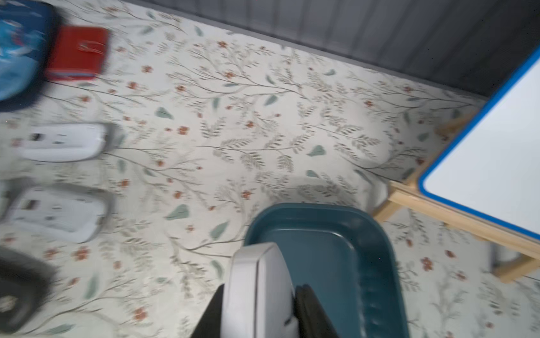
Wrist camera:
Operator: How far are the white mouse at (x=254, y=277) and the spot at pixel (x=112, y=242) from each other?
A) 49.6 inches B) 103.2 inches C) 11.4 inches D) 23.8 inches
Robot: C
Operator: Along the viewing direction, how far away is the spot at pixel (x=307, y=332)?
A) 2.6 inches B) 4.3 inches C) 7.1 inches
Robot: A
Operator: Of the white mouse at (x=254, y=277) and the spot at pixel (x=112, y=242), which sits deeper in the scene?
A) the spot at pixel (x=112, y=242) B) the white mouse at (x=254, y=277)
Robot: A
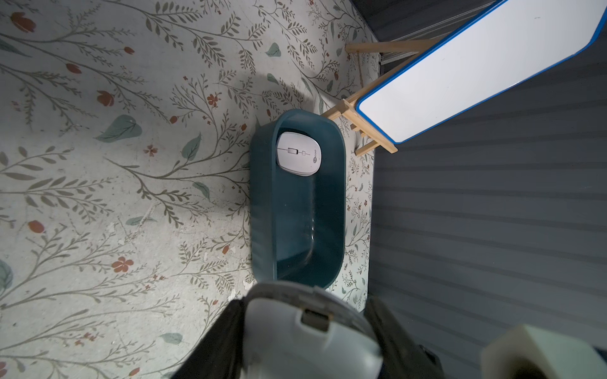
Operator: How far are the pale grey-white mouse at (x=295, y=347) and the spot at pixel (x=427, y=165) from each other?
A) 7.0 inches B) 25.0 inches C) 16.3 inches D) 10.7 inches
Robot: B
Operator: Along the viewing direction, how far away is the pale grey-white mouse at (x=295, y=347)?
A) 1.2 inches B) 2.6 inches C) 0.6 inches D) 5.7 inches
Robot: B
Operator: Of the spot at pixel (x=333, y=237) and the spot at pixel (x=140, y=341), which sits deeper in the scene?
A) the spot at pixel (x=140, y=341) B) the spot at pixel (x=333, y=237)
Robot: B
